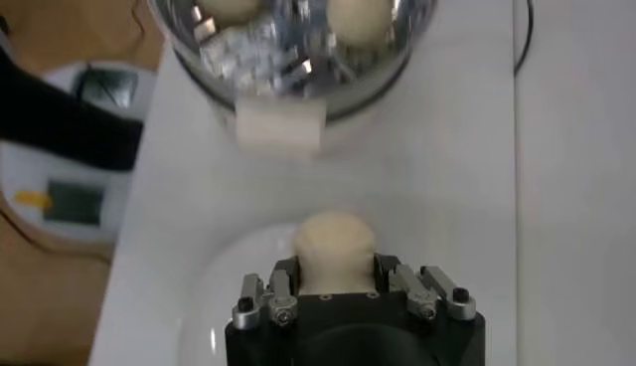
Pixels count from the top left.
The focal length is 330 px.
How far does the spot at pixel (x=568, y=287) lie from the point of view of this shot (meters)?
0.508
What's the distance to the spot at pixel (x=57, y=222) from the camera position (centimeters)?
92.1
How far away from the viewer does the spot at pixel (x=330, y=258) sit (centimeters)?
21.6
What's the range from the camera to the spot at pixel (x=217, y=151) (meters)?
0.497
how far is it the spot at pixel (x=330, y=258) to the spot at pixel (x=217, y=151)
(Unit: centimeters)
34.2
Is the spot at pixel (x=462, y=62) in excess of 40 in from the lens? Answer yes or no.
No.
